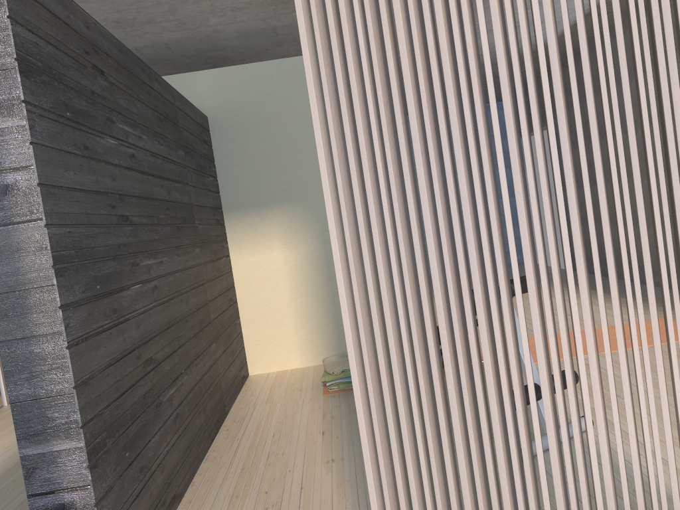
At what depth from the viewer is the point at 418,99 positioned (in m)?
1.30

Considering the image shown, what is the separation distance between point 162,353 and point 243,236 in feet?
7.20

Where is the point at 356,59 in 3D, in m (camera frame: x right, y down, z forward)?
(0.04, -0.43, 1.29)

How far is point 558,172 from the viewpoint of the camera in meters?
1.29

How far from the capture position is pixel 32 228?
1789mm

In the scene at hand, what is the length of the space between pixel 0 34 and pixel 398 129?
1290 mm

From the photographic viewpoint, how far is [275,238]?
15.8 feet

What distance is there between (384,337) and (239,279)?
3.63m

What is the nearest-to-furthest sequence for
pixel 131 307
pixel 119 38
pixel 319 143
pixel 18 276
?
pixel 319 143, pixel 18 276, pixel 131 307, pixel 119 38

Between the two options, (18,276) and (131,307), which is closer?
(18,276)

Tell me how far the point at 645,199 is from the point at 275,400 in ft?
14.4

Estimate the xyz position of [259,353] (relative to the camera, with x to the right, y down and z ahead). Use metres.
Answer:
(-0.66, 0.82, 4.87)

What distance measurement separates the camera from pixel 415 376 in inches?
52.4

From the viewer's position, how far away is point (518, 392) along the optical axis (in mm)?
1316

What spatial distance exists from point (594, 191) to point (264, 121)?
4.41 metres

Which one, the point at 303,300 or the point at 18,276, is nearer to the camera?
the point at 18,276

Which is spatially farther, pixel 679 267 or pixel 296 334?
pixel 296 334

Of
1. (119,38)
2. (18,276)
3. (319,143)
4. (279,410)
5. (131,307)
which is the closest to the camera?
(319,143)

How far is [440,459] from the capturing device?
1.35 m

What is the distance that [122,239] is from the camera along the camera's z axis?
2421mm

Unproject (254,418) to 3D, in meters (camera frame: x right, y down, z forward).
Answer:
(-0.54, 1.03, 3.71)

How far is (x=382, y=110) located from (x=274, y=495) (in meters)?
1.93

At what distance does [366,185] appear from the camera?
1.29m
